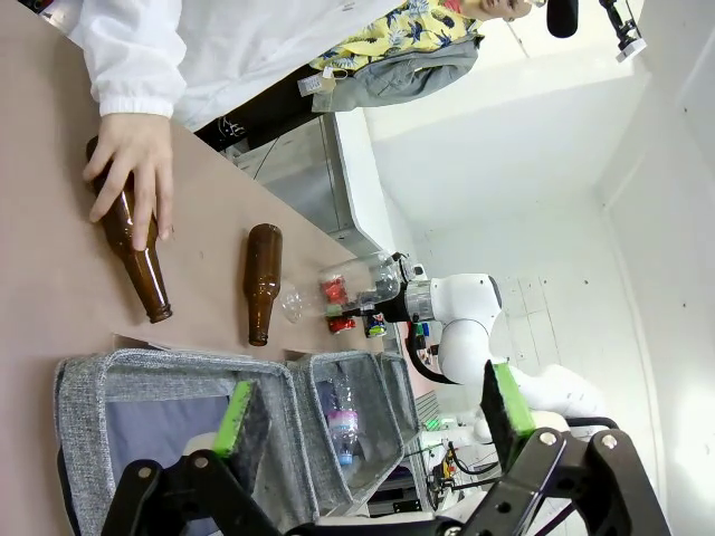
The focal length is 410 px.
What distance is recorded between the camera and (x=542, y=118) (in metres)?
2.00

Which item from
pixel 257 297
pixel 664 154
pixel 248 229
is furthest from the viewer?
pixel 664 154

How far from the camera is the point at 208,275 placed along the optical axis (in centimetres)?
50.2

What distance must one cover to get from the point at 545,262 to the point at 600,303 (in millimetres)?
611

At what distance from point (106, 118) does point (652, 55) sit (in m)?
2.37

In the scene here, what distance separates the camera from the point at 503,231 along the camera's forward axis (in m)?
3.36

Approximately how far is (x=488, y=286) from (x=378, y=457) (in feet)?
1.28

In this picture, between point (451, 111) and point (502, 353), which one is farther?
point (502, 353)

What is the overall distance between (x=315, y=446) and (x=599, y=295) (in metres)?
3.32

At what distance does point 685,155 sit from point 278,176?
213.4 cm

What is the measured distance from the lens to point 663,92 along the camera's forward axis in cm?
156.4

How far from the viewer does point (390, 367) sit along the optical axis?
1.09 metres

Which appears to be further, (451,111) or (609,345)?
(609,345)

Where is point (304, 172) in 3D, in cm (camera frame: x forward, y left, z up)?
(159.1, 21.8, 41.2)

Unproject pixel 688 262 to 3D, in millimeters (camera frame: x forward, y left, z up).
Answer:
(1919, -2064, 71)

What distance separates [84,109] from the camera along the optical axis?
33.3cm

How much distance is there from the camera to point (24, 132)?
0.26 meters

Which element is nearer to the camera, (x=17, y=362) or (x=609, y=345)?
(x=17, y=362)

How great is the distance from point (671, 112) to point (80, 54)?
2.43 metres

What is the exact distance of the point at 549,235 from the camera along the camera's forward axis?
127.03 inches

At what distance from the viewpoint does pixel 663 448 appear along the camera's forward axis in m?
2.68

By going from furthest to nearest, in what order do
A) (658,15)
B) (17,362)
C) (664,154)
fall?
(664,154)
(658,15)
(17,362)

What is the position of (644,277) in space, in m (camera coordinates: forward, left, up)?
(2.635, -2.257, -0.025)
